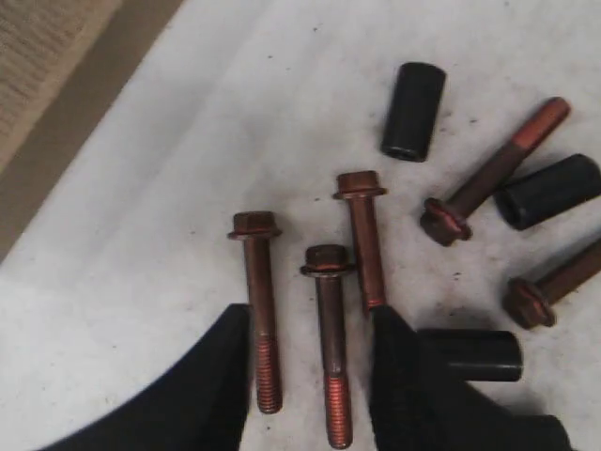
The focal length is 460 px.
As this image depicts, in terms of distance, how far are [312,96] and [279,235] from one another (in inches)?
2.20

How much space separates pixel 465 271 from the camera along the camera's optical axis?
0.589ft

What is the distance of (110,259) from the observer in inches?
7.00

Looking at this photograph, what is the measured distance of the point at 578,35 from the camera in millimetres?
183

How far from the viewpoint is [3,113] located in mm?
177

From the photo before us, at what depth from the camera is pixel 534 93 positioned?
7.15 inches

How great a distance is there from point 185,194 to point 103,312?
5.4cm

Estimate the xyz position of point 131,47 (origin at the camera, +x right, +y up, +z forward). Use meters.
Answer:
(-0.059, 0.055, 0.164)

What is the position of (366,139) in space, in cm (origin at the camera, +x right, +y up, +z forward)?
(2.5, 2.6, 18.0)

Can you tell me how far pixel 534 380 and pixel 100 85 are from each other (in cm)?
19.2

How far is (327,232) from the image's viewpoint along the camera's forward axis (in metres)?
0.179

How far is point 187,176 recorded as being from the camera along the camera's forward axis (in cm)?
17.9

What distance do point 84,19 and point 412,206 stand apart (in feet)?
0.473

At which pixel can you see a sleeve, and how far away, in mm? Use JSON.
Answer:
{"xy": [470, 353], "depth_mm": 165}

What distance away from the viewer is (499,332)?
0.170 meters
